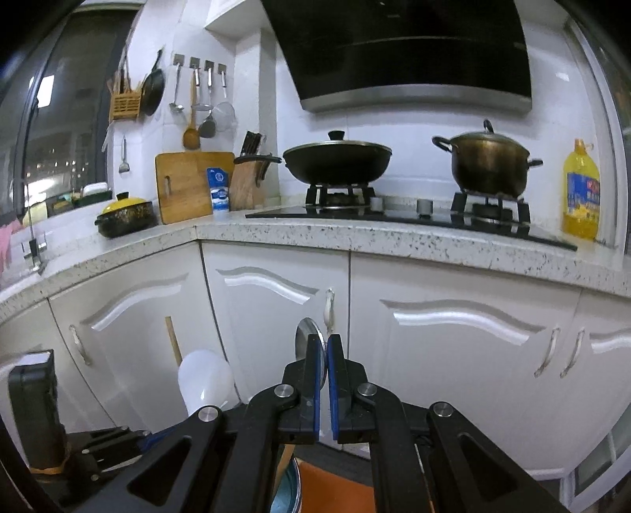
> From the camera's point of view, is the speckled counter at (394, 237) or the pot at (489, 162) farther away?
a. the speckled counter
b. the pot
b
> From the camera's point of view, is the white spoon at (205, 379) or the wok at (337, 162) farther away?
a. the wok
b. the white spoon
a
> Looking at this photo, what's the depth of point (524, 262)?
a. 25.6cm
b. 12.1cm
a
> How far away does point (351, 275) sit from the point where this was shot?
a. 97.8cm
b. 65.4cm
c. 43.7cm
c
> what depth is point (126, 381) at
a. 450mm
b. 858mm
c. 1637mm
a
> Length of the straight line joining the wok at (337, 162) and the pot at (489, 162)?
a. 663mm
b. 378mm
b
